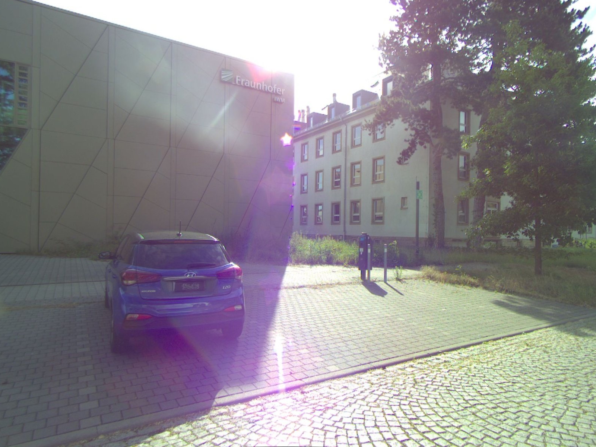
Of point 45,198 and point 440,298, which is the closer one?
point 440,298

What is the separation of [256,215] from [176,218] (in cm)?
428

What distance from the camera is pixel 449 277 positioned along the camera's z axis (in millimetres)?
11502

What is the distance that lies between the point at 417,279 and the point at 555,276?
4.09 meters

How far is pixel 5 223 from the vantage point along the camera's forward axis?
46.7 feet

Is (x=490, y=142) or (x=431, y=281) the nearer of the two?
(x=431, y=281)

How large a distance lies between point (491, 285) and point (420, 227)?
18.1 m

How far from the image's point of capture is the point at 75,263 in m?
11.5

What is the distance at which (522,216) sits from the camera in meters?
11.2

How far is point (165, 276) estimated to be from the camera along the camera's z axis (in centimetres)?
440

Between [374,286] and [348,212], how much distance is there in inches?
1011

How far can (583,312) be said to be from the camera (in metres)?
7.64

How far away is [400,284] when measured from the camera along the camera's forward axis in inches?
401

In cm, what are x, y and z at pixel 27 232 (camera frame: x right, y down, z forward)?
(-1096, 36, 1461)

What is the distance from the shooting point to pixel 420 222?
27975mm

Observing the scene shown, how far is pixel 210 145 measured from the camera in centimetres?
1870

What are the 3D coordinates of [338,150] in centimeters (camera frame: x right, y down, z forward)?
(403, -694, 3654)

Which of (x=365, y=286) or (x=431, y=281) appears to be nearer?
(x=365, y=286)

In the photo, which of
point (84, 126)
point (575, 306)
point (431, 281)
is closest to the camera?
point (575, 306)

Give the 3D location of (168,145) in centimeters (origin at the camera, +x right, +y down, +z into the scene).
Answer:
(-621, -363, 1757)

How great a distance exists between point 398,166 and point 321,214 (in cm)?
1113

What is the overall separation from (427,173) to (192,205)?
1794 centimetres

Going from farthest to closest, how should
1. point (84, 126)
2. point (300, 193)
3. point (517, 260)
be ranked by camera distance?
point (300, 193)
point (84, 126)
point (517, 260)
